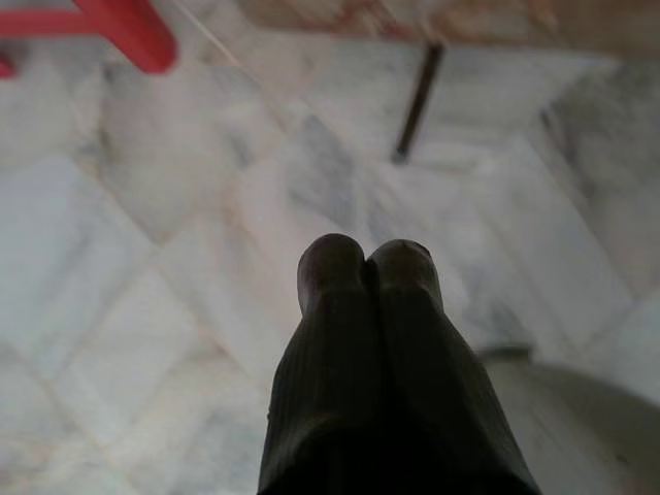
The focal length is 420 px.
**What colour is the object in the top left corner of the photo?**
Red

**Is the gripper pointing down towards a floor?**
Yes

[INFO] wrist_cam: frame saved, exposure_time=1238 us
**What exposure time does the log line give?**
1238 us

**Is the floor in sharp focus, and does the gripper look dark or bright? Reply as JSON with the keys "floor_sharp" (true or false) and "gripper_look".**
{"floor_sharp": false, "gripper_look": "dark"}

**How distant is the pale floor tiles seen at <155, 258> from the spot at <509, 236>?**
Just about 563 mm.

